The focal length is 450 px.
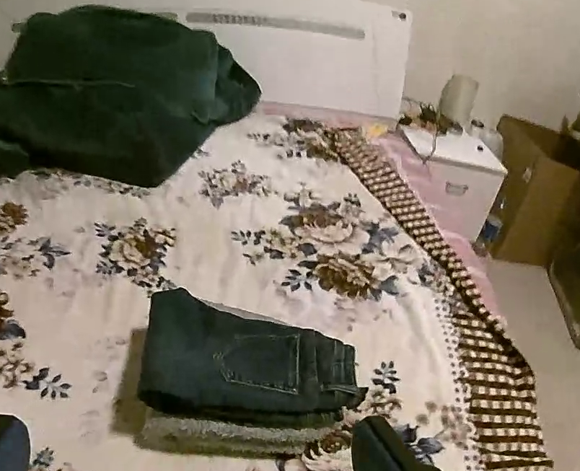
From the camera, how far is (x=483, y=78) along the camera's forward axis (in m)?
1.866

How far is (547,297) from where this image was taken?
1.909 m

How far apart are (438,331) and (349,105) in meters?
1.181

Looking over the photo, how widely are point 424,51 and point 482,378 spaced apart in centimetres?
148.0

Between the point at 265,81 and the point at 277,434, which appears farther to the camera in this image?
the point at 265,81

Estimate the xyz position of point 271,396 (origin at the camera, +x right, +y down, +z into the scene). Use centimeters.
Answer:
(-2.0, 21.5, 57.3)

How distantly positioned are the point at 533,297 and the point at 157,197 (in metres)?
1.748

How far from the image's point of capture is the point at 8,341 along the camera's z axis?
67.5cm

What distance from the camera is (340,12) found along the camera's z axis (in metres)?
1.599

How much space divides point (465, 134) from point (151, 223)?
1.493 metres

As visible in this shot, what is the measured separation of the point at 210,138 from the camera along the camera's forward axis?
139.1 centimetres

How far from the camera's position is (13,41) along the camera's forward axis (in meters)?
1.490

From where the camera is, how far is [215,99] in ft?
4.736

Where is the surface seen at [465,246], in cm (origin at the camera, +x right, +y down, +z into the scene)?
(48.1, 1.7, 115.0)

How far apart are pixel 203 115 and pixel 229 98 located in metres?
0.168

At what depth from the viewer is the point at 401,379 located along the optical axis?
760 mm

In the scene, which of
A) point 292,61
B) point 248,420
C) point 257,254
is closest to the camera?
point 248,420

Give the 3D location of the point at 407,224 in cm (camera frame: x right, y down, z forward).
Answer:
(31.3, -3.4, 115.4)

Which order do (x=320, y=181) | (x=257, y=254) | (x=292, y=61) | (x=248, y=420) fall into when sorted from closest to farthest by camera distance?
(x=248, y=420)
(x=257, y=254)
(x=320, y=181)
(x=292, y=61)

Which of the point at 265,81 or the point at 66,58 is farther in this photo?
the point at 265,81

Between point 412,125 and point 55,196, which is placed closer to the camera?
point 55,196

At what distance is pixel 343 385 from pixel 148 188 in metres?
0.757

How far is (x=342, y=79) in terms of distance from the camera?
173.6 cm
